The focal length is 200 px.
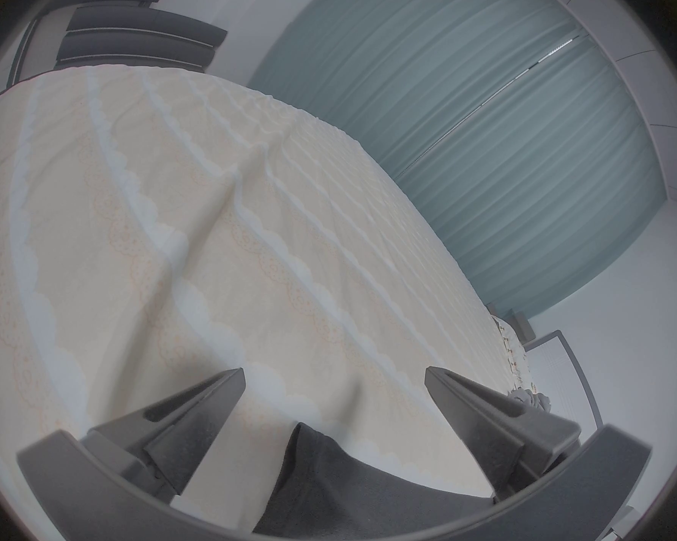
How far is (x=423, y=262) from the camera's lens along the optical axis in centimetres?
44.0

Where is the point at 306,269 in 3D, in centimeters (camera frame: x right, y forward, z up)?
(-2.6, 15.9, 0.1)

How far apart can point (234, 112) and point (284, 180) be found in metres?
0.172

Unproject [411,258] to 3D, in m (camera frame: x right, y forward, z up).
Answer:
(0.150, 0.390, 0.026)

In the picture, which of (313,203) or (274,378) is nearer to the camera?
(274,378)

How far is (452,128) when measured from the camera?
1060mm

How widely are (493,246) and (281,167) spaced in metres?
1.665

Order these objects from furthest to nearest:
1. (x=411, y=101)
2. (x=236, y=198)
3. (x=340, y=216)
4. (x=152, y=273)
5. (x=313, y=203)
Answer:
(x=411, y=101) > (x=340, y=216) > (x=313, y=203) > (x=236, y=198) > (x=152, y=273)

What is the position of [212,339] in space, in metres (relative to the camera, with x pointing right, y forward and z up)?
(-0.063, 0.084, -0.034)

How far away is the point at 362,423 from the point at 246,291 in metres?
0.118

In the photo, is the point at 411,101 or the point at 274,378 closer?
the point at 274,378

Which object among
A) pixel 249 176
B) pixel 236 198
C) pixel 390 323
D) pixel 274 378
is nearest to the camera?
pixel 274 378

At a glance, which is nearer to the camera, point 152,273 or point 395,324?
point 152,273

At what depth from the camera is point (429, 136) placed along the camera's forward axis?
1137 millimetres

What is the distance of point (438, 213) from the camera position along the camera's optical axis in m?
1.339

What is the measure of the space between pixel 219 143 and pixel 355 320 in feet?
0.758

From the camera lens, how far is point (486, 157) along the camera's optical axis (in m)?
1.060

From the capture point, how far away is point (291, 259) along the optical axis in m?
0.153

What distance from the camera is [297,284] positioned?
144mm

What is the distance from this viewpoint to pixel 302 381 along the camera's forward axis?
106mm

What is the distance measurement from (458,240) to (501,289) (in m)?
0.628

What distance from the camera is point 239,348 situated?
0.092 meters

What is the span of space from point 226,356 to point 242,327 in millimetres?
18
